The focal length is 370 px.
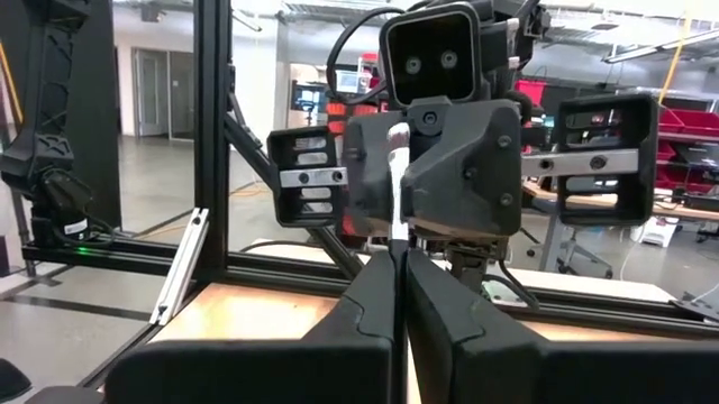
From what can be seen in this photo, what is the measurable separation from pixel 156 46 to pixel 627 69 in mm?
5864

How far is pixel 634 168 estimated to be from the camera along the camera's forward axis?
157 millimetres

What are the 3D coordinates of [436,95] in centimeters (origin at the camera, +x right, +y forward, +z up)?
(4.1, 19.9, 5.9)

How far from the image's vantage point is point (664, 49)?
13.852 ft

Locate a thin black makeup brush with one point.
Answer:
(396,185)

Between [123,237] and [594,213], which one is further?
[123,237]

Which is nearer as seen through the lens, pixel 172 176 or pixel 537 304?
pixel 537 304

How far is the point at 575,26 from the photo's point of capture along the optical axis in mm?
4069

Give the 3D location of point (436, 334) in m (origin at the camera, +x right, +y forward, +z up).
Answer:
(0.014, 0.069, -0.025)

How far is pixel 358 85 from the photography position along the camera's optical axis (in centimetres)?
245.4

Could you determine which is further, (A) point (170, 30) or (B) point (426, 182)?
(A) point (170, 30)

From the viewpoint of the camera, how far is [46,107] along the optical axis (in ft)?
1.65

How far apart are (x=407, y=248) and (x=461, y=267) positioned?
428 mm

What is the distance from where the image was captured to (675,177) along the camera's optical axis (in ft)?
12.63

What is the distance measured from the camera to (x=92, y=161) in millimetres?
2513

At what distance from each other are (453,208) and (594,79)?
527.9 cm

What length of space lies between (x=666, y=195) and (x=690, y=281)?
1223mm

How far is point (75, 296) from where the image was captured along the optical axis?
199.1 cm
